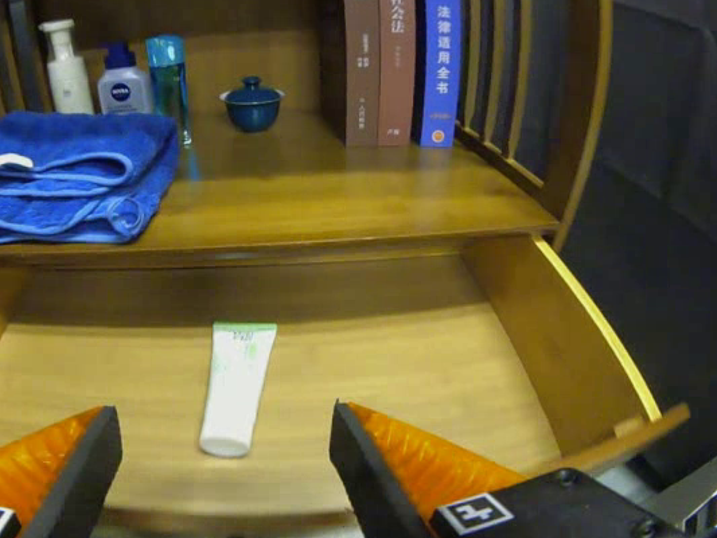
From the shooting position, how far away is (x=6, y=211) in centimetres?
24.1

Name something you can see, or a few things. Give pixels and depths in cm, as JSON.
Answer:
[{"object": "dark teal lidded cup", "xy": [252, 104], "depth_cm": 43.9}, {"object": "royal-blue towel", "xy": [62, 180], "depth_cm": 26.2}, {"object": "warm honey-brown wooden cabinet", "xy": [572, 81], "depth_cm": 29.0}, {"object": "white tube", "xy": [236, 389], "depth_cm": 32.3}]

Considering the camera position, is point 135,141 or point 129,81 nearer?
point 135,141

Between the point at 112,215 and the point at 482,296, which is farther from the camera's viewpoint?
the point at 482,296

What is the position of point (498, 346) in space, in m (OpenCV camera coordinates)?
(0.135, 0.082, 0.395)

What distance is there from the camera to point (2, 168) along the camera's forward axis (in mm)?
244

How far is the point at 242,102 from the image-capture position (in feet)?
1.448

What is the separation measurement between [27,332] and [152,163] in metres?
0.226

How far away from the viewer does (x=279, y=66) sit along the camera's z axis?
1.736 feet

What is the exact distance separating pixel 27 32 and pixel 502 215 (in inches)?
23.07

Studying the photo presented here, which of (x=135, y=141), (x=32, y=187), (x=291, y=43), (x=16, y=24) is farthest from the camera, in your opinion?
(x=291, y=43)

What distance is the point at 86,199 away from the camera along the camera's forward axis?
26.5 cm

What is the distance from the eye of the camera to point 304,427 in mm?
314

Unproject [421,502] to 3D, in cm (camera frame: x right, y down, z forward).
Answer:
(2.0, 6.3, 9.2)

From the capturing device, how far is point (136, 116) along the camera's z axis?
0.341 meters

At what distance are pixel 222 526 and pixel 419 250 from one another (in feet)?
1.188

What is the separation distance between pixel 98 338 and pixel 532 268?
0.392 m

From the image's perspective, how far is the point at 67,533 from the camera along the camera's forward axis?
6.7 cm
